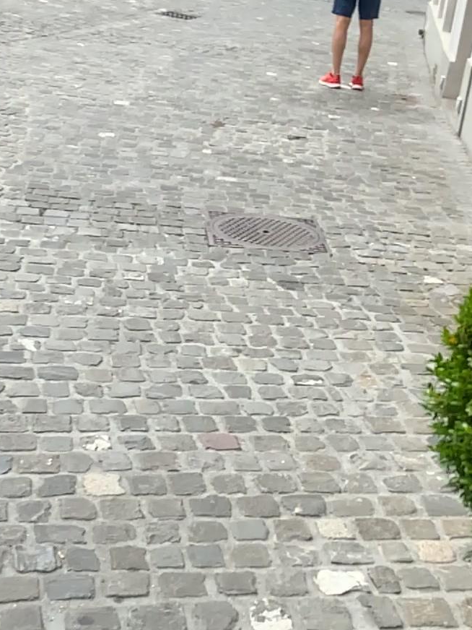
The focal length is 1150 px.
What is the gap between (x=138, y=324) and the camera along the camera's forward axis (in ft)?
12.3

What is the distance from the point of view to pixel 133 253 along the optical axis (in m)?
4.44

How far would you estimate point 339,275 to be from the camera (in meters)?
4.51

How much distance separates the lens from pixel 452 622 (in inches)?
90.1

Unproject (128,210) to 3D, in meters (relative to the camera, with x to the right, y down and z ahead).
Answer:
(-0.46, -0.45, 4.96)

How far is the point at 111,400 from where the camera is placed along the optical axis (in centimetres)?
319

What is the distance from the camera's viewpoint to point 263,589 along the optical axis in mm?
2379

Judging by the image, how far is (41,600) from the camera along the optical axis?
7.45ft

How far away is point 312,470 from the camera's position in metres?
2.90

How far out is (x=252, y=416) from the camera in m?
3.17
